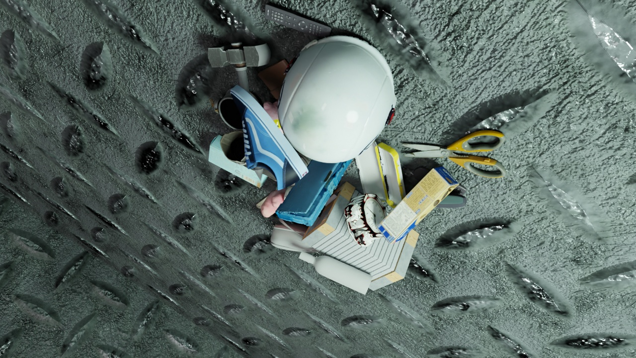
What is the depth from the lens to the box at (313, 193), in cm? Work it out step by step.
Opposite edges: (350, 160), (305, 225)
True span parallel to the image plane ~ 18.2 cm
Apparent span = sqrt((350 - 305)**2 + (225 - 160)**2) = 79 px
Focal length ~ 460 px
Distance from the camera = focal length * true span / apparent span = 460 * 18.2 / 79 = 106.0 cm
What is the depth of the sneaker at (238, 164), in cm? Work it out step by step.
Opposite edges: (219, 135), (257, 187)
True span parallel to the image plane ~ 16.2 cm
Apparent span = sqrt((257 - 219)**2 + (187 - 135)**2) = 64 px
Distance from the camera = focal length * true span / apparent span = 460 * 16.2 / 64 = 116.4 cm
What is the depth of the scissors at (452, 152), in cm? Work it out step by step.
Opposite edges: (402, 142), (504, 141)
True span parallel to the image plane ~ 21.5 cm
Apparent span = sqrt((504 - 402)**2 + (142 - 141)**2) = 102 px
Distance from the camera = focal length * true span / apparent span = 460 * 21.5 / 102 = 97.0 cm
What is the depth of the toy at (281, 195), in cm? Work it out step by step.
Opposite edges: (260, 210), (335, 194)
True span parallel to the image plane ~ 20.8 cm
Apparent span = sqrt((335 - 260)**2 + (210 - 194)**2) = 77 px
Distance from the camera = focal length * true span / apparent span = 460 * 20.8 / 77 = 124.3 cm
